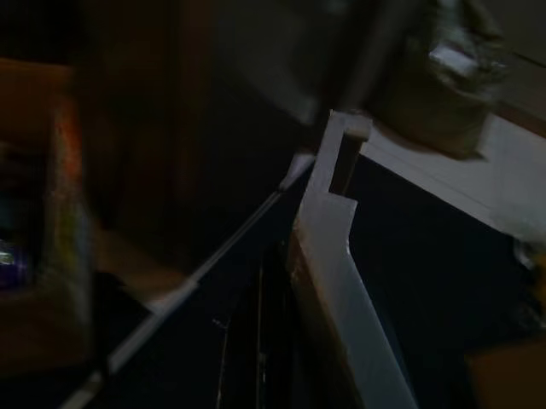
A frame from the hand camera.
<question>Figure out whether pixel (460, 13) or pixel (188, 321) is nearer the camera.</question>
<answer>Pixel (188, 321).</answer>
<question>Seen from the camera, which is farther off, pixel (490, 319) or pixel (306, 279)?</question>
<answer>Pixel (490, 319).</answer>
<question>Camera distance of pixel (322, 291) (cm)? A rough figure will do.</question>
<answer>7 cm.</answer>
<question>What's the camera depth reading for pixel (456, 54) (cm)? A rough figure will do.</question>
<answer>125 cm.</answer>
